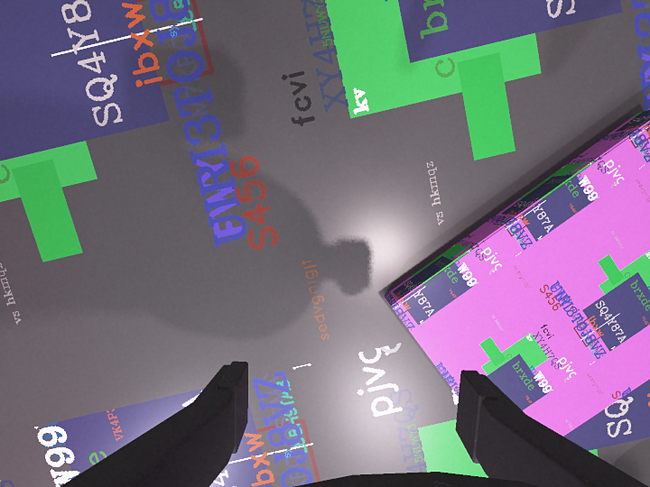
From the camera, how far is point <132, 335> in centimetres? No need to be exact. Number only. 23
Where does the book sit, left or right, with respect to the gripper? right
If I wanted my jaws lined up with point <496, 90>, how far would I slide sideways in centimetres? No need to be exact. right by 10
